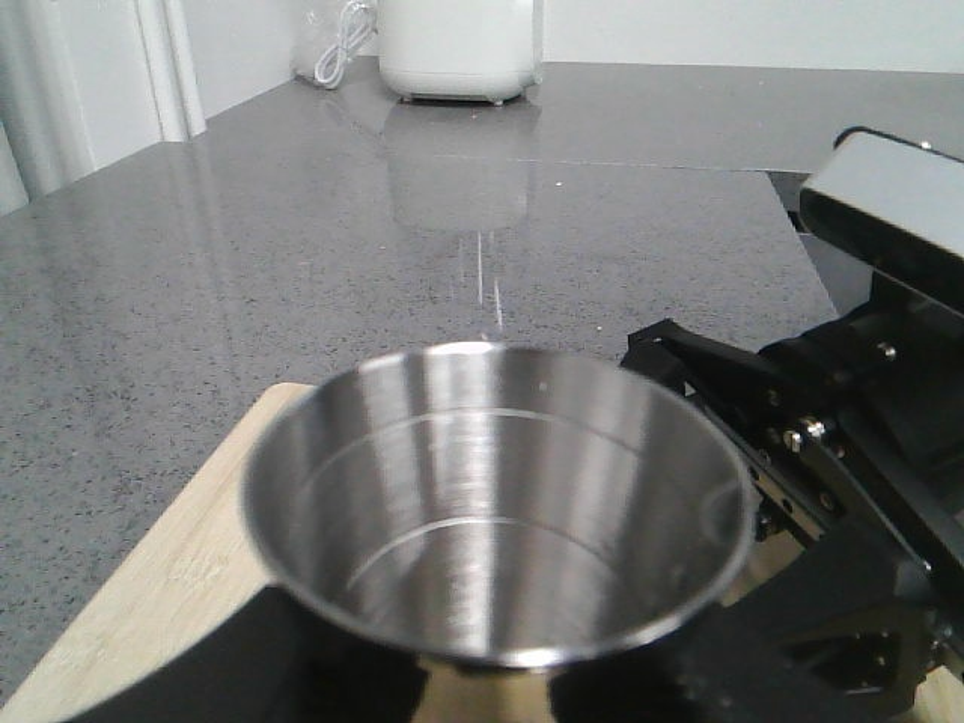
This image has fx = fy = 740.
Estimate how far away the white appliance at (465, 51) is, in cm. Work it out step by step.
Actual size: about 20.4 cm
Edge pixels: (380, 51), (541, 51)
Size in pixels = 541 - 380 = 161 px
Depth = focal length * actual size / size in pixels = 740 * 20.4 / 161 = 93.8 cm
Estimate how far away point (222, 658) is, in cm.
6.7
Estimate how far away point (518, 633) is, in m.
0.135
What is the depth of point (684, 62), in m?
1.224
